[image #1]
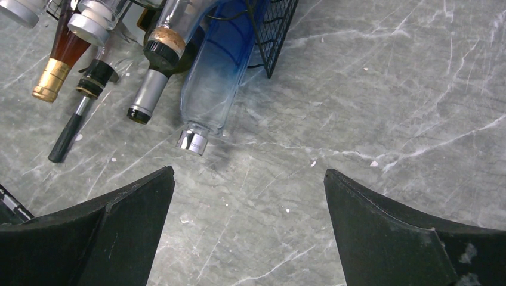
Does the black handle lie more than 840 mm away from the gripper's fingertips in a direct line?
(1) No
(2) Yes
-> (1) No
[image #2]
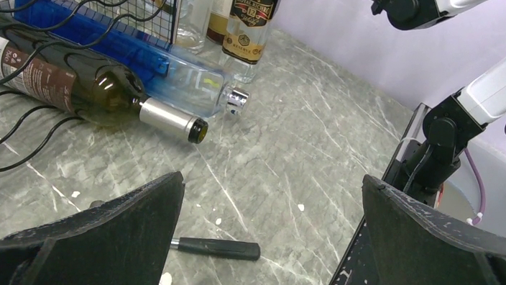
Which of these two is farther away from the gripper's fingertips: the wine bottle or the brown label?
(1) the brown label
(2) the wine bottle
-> (1) the brown label
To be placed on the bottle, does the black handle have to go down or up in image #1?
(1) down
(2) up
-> (2) up
